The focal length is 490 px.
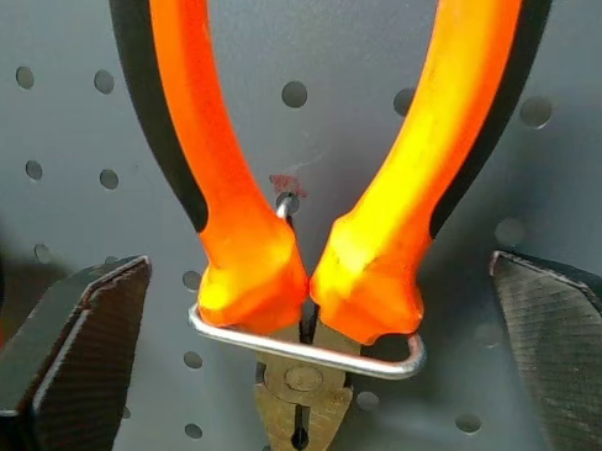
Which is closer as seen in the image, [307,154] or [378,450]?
[307,154]

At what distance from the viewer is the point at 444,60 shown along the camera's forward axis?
0.219 ft

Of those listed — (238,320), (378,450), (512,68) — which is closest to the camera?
(512,68)

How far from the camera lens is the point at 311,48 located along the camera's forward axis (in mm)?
113

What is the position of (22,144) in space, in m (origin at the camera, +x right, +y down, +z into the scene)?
(-0.081, -0.024, 0.137)

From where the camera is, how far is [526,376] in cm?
9.0

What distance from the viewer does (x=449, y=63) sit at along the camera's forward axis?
0.218 feet

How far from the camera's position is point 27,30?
5.02 inches

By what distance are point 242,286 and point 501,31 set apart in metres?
0.06

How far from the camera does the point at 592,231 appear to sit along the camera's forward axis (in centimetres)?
11.1

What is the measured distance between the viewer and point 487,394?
0.419ft

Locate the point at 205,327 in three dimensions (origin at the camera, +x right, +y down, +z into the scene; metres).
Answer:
(-0.020, 0.021, 0.099)

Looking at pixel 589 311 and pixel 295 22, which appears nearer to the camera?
pixel 589 311

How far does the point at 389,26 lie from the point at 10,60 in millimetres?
103

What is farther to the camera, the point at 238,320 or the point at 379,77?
the point at 379,77

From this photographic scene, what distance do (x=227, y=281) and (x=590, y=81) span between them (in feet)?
0.27

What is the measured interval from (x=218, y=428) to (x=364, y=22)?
129 millimetres

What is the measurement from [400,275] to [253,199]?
0.03m

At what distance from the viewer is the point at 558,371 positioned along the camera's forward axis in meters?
0.08

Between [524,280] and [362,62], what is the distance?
2.28 inches

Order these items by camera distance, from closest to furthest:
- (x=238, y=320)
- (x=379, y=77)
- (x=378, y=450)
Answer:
1. (x=238, y=320)
2. (x=379, y=77)
3. (x=378, y=450)

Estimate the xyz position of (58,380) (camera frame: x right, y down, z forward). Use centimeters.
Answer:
(-3.1, 2.0, 6.0)

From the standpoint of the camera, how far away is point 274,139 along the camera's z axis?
0.396 ft
